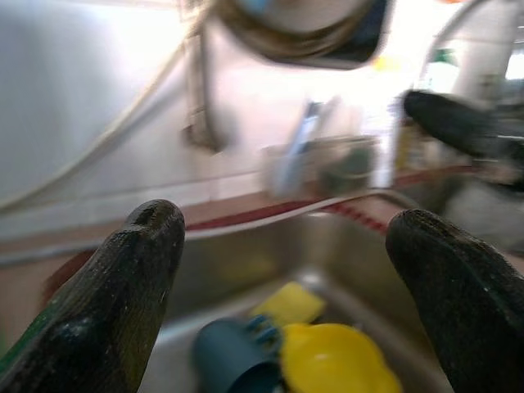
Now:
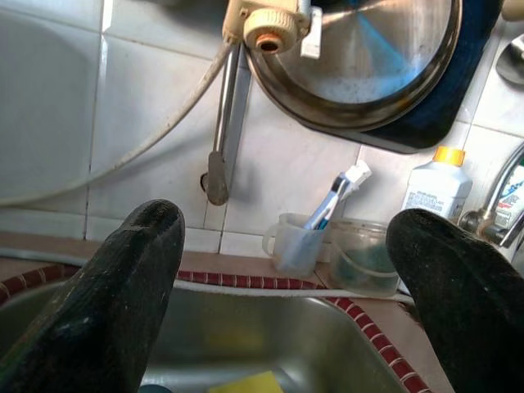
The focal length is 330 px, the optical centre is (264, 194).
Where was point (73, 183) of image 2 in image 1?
[60, 169]
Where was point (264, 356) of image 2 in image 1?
[281, 272]
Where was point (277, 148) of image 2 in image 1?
[245, 88]
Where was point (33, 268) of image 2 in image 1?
[63, 259]
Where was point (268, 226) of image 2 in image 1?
[254, 163]
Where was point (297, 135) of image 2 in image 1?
[260, 72]
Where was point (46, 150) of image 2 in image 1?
[18, 140]
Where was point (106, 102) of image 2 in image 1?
[69, 74]
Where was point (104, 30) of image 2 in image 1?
out of view
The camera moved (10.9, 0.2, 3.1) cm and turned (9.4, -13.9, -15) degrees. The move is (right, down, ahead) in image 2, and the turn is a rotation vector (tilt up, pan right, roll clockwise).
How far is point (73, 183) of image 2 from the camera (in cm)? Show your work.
Same point in image 1: (60, 169)
Lens distortion: small
With the camera's turn undone = (60, 169) rotated by (-9.4, 13.9, 15) degrees = (163, 186)
Shift in x = 163 − 73 = 90 px
Pixels from centre = 163 − 264 = -101 px
Depth = (focal length × move right − pixels from centre × move ahead) / shift = (330 × 10.9 − (-101) × 3.1) / 90 = (3597 − (-313.1)) / 90 = 3910.1 / 90 = 43.4 cm
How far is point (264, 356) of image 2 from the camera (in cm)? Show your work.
Same point in image 1: (281, 272)
Lens distortion: small
With the camera's turn undone = (281, 272) rotated by (-9.4, 13.9, 15) degrees = (336, 349)
Shift in x = 336 − 264 = 72 px
Pixels from centre = 336 − 264 = 72 px
Depth = (focal length × move right − pixels from centre × move ahead) / shift = (330 × 10.9 − 72 × 3.1) / 72 = (3597 − 223.2) / 72 = 3373.8 / 72 = 46.9 cm
